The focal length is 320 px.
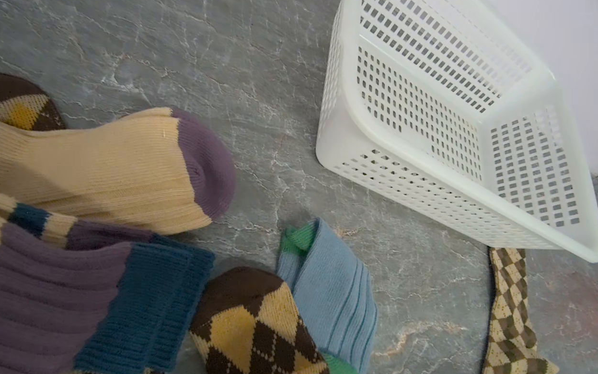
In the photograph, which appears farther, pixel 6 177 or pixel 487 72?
pixel 487 72

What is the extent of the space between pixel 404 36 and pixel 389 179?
8.46 inches

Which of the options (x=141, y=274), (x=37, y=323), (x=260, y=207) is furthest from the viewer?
(x=260, y=207)

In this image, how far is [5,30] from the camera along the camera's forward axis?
0.228 m

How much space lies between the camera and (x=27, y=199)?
0.598 ft

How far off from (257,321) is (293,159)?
0.465 feet

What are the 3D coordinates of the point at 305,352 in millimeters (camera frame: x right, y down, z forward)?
(5, 112, 223)

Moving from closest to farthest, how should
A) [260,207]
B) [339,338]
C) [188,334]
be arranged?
[188,334]
[339,338]
[260,207]

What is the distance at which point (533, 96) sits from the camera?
45.3 cm

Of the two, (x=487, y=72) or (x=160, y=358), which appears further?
(x=487, y=72)

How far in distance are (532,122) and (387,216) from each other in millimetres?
270

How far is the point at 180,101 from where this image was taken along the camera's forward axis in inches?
10.71

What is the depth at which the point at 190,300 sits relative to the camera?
0.205 metres

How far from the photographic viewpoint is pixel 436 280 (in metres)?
0.344

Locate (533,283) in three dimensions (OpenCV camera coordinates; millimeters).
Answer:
(330, 128, 436)

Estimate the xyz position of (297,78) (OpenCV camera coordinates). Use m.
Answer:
(-0.001, -0.104, 0.347)

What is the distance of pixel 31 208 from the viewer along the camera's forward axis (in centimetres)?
14.9

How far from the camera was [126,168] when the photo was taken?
0.686 feet

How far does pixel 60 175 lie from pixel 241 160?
0.414 feet

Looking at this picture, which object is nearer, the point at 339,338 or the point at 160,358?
the point at 160,358

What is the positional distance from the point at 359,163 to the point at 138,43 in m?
0.200

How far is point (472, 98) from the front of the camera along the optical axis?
0.470 metres

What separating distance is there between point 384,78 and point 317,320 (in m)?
0.295
